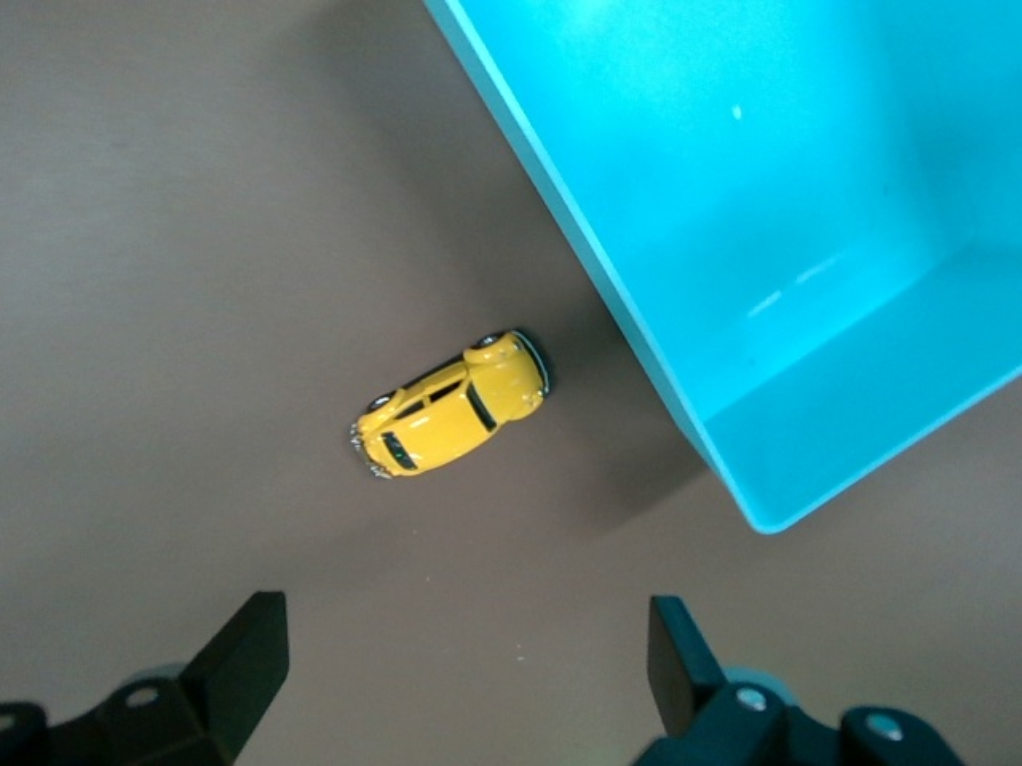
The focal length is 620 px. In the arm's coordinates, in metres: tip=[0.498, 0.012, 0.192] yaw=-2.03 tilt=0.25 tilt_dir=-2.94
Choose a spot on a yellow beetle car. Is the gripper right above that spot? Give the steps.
Yellow beetle car: pixel (420, 426)
Where the gripper would land: (438, 398)
Error right in the image ≈ -0.009 m
Error up in the image ≈ -0.015 m
Image right, in the arm's axes = (cos(yaw), sin(yaw)) = (cos(-2.03), sin(-2.03)) = (-0.443, -0.896)
Image up, in the arm's axes = (-sin(yaw), cos(yaw)) = (0.896, -0.443)
Move = error right × image right + error up × image up = -0.009 × (-0.443, -0.896) + (-0.015) × (0.896, -0.443) = (-0.009, 0.015) m
Goal = tip + move = (0.498, 0.012) + (-0.009, 0.015) = (0.489, 0.027) m
Distance to move = √((-0.009)² + 0.015²) = 0.017 m
Lined up (within 0.02 m)? 0.017 < 0.02, so yes
